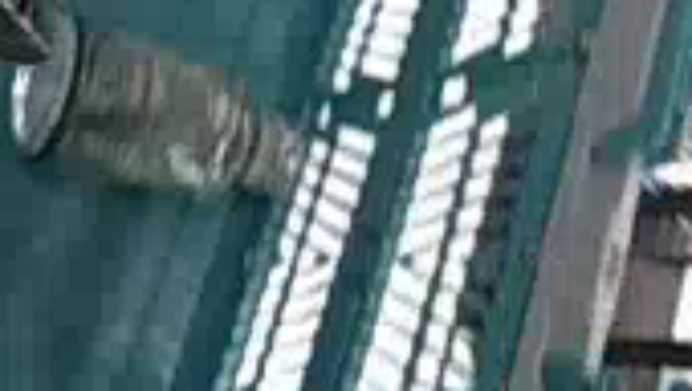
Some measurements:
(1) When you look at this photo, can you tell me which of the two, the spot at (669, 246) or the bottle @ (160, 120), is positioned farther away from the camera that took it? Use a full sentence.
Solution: In terms of distance to the camera, between the spot at (669, 246) and the bottle @ (160, 120) the larger belongs to the spot at (669, 246).
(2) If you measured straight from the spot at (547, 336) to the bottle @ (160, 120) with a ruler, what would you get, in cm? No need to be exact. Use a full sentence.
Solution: The estimated distance from the bottle @ (160, 120) to the spot at (547, 336) is 21 centimetres.
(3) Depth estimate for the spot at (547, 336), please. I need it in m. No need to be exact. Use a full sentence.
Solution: The distance between the lens and the spot at (547, 336) is 0.31 metres.
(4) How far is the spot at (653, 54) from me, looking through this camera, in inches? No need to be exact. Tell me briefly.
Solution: The spot at (653, 54) is at a depth of 13 inches.
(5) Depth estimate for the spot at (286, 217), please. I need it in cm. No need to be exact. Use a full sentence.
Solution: Seen from the camera, the spot at (286, 217) lies at a depth of 47 centimetres.
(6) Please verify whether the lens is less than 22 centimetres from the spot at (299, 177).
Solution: Nope.
